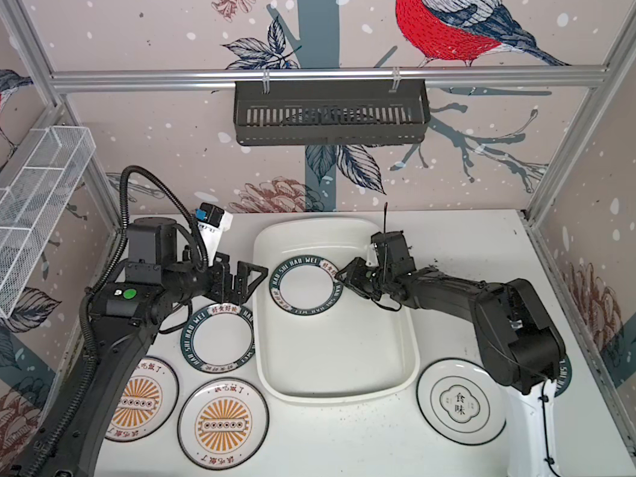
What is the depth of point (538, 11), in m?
0.869
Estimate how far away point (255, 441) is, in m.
0.836
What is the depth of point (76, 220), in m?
1.102
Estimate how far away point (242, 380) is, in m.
0.916
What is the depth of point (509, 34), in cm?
90.7
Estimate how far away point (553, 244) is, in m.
1.201
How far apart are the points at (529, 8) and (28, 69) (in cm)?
101.9
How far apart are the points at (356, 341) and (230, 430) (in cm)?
32.5
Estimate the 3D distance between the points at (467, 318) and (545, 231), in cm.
79.3
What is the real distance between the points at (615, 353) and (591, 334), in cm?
8.4
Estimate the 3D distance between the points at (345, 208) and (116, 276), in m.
0.783
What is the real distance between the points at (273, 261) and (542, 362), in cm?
66.7
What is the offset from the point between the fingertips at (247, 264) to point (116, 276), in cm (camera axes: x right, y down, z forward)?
-15.4, 1.1, -18.1
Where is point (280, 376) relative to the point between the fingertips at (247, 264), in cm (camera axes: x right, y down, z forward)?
5.0, 24.1, 15.7
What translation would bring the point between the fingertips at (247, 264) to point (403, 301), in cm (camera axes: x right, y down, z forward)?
28.5, 7.0, 5.0
